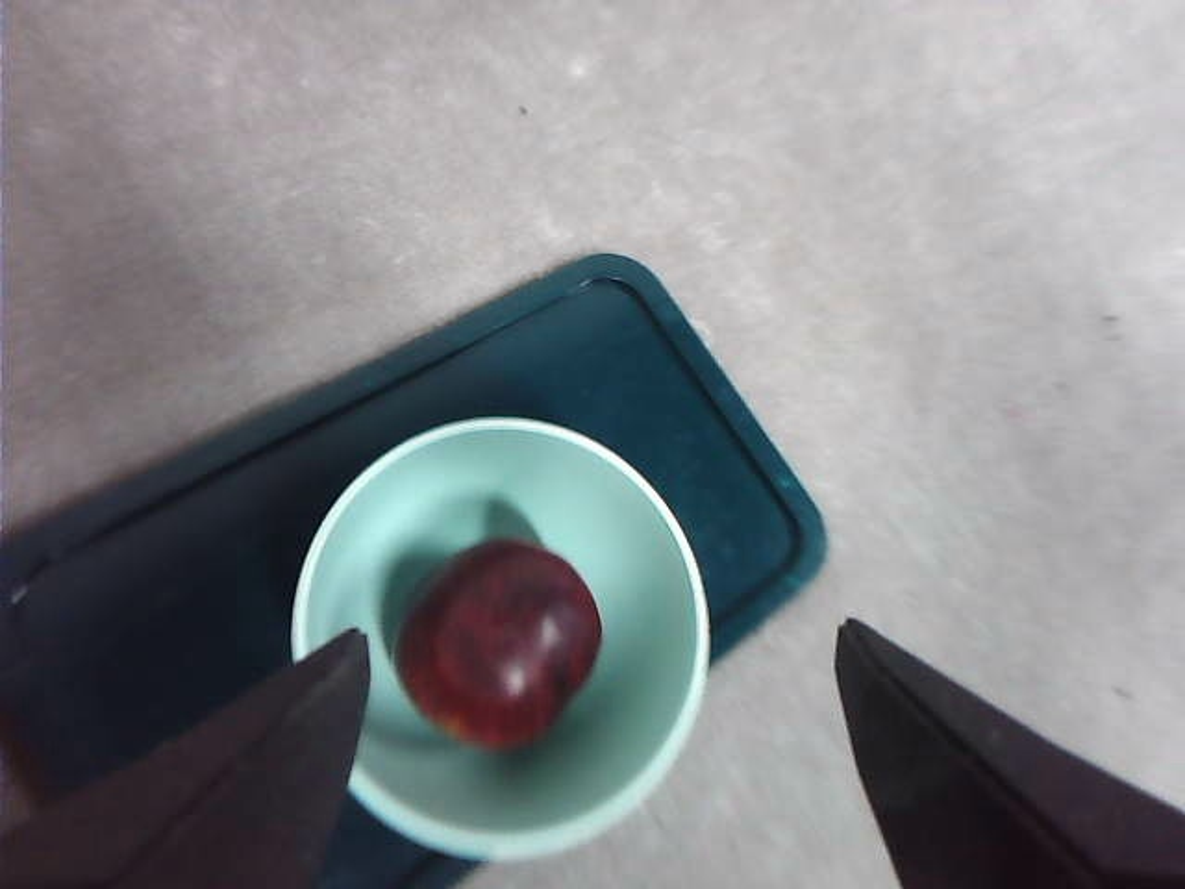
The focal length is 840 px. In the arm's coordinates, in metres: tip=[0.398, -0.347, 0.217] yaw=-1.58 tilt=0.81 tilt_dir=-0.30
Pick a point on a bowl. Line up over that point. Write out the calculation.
Bowl: at (674, 556)
Where the gripper would land: (475, 731)
Error right in the image ~ 0.060 m
Error up in the image ~ 0.054 m
Image right, in the arm's axes = (cos(yaw), sin(yaw)) = (cos(-1.58), sin(-1.58)) = (-0.009, -1.000)
Image up, in the arm's axes = (-sin(yaw), cos(yaw)) = (1.000, -0.009)
Move = error right * image right + error up * image up = 0.060 * (-0.009, -1.000) + 0.054 * (1.000, -0.009) = (0.053, -0.060) m
Goal = tip + move = (0.398, -0.347) + (0.053, -0.060) = (0.451, -0.407) m
Distance to move = sqrt(0.053**2 + (-0.060)**2) = 0.080 m
Lined up to begin with (within 0.02 m)? 0.080 >= 0.02, so no
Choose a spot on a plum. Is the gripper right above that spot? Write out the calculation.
Plum: at (502, 643)
Where the gripper would land: (475, 731)
Error right in the image ~ 0.004 m
Error up in the image ~ 0.023 m
Image right, in the arm's axes = (cos(yaw), sin(yaw)) = (cos(-1.58), sin(-1.58)) = (-0.009, -1.000)
Image up, in the arm's axes = (-sin(yaw), cos(yaw)) = (1.000, -0.009)
Move = error right * image right + error up * image up = 0.004 * (-0.009, -1.000) + 0.023 * (1.000, -0.009) = (0.023, -0.004) m
Goal = tip + move = (0.398, -0.347) + (0.023, -0.004) = (0.421, -0.351) m
Distance to move = sqrt(0.023**2 + (-0.004)**2) = 0.023 m
Lined up (within 0.02 m)? 0.023 >= 0.02, so no
